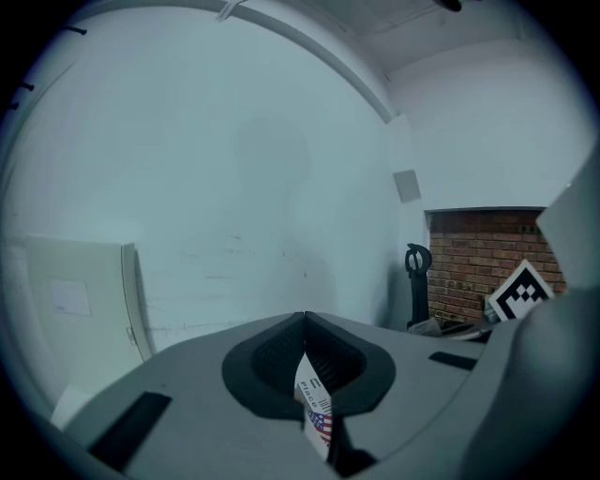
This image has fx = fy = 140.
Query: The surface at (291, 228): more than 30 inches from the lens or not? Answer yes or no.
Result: no
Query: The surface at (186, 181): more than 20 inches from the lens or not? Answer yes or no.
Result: no
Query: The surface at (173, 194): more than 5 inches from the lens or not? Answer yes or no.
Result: yes
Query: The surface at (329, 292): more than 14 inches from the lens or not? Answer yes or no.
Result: yes
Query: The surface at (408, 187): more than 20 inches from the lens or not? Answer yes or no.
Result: yes
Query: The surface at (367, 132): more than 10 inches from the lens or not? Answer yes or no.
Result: yes
